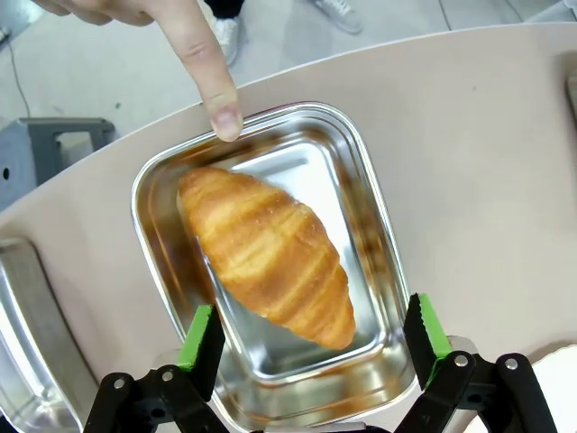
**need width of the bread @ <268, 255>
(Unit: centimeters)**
6.7cm

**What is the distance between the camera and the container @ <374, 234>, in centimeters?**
Roughly 18.4cm from the viewpoint.

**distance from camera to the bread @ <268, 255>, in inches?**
6.9in.

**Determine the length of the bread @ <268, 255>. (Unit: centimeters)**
Around 13.6cm long.

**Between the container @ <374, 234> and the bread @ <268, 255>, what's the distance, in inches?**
Straight line: 2.4in.

